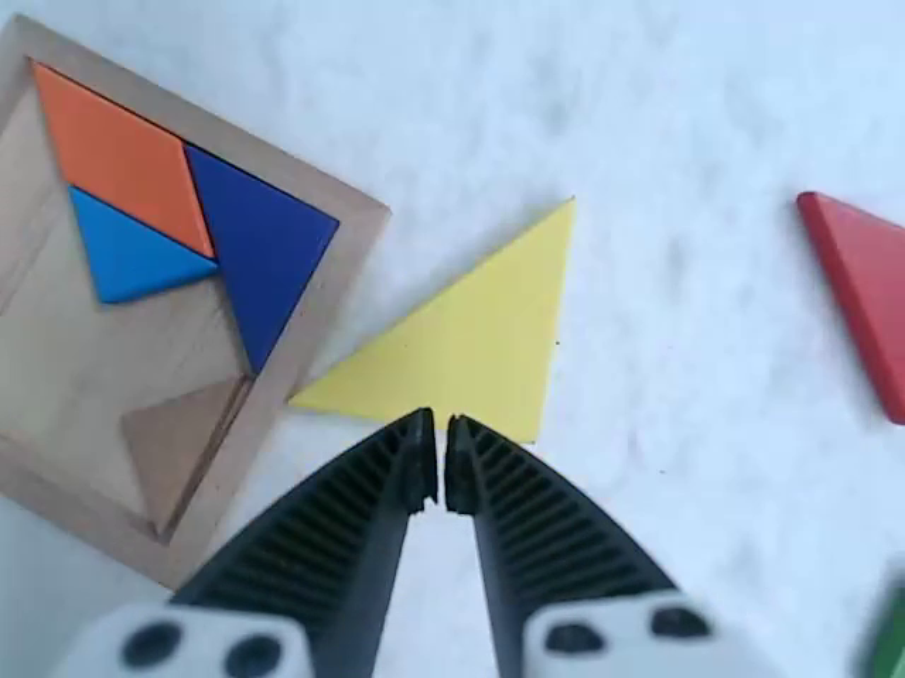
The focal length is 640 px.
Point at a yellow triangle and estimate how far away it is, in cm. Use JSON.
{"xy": [470, 353], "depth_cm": 17.4}
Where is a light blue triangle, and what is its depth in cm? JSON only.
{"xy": [136, 262], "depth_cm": 17.6}
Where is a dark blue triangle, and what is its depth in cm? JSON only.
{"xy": [272, 239], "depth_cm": 17.3}
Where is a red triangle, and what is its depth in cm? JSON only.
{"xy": [859, 246], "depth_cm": 17.0}
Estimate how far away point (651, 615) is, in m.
0.076
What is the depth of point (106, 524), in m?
0.180
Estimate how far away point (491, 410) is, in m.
0.174
